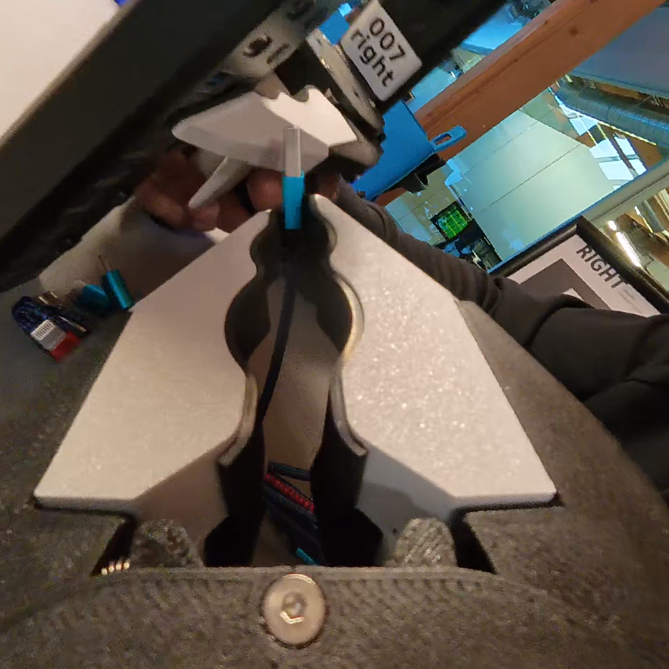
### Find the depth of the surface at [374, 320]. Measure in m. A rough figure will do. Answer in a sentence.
In camera coordinates, the surface at [374, 320] has a depth of 0.09 m.

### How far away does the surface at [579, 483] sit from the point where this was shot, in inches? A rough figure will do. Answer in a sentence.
From where the picture was taken, the surface at [579, 483] is about 3 in away.

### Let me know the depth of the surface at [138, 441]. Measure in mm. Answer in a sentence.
The range from the camera to the surface at [138, 441] is 72 mm.

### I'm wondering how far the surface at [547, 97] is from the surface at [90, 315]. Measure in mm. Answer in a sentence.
The real-world distance between the surface at [90, 315] and the surface at [547, 97] is approximately 5499 mm.

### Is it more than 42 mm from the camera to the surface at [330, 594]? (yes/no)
Yes.

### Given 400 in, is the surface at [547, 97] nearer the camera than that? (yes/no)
Yes.

